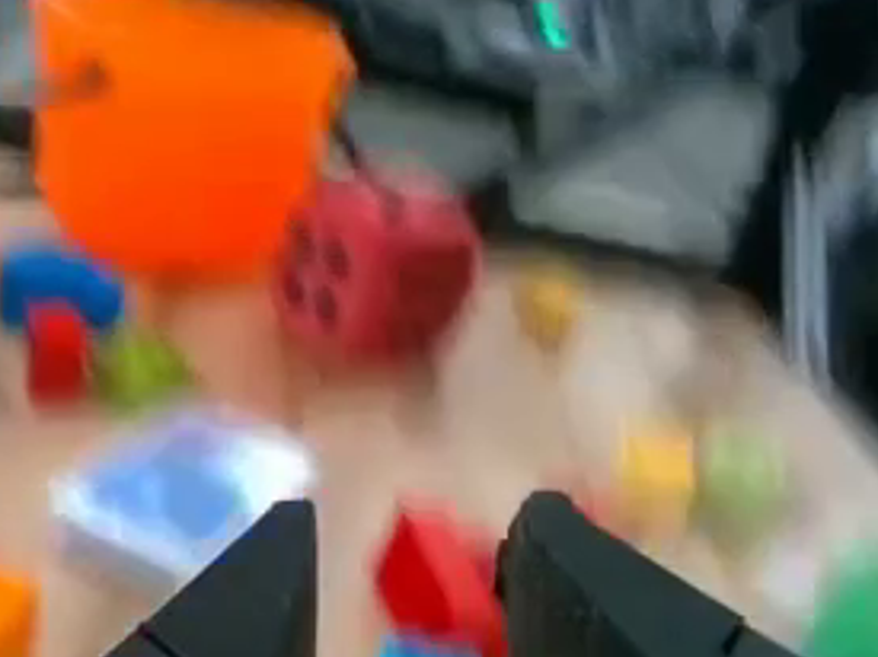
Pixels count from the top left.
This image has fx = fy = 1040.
Operator: How wide is the small green die at 135,365 where the fingers would close on it, in mm? Use a full sentence.
Robot: To fit around the small green die at 135,365, the fingers should spread 35 millimeters.
Operator: Depth to the small green die at 135,365, please. Use mm. Use a full sentence.
Robot: The camera sees the small green die at 135,365 at a depth of 445 millimeters.
Operator: How far off is the small red block at 59,336 from the small green die at 135,365, in mm? Use a full sentence.
Robot: As the crow flies, the small green die at 135,365 to the small red block at 59,336 is 35 millimeters.
